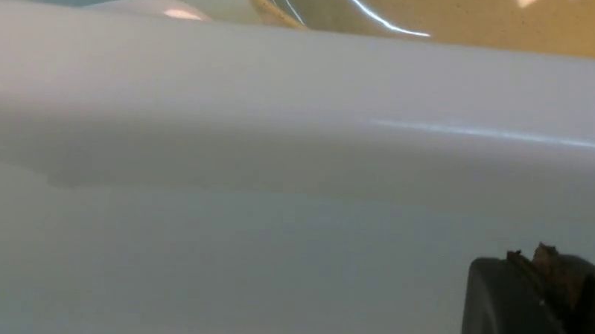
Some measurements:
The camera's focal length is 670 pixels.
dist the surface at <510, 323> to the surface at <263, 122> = 6.1 cm.
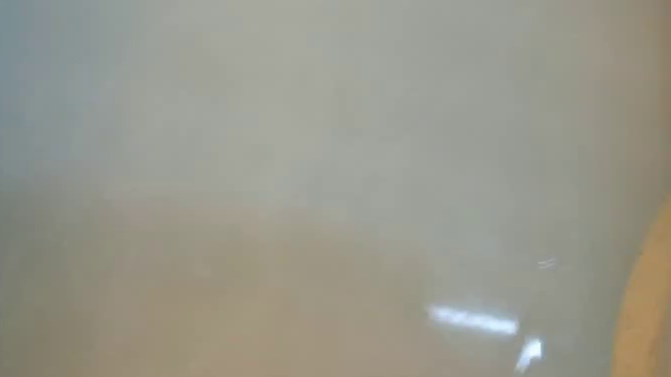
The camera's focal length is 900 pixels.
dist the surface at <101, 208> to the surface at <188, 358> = 6.0 cm.
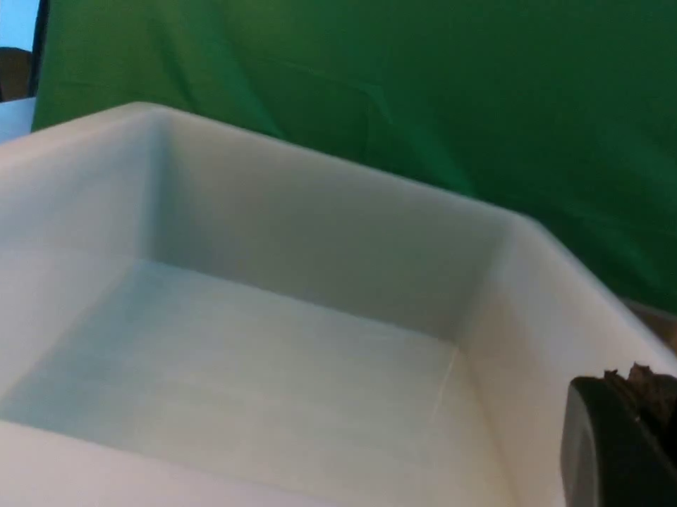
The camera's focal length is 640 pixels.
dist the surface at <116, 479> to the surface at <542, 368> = 35.9 cm.
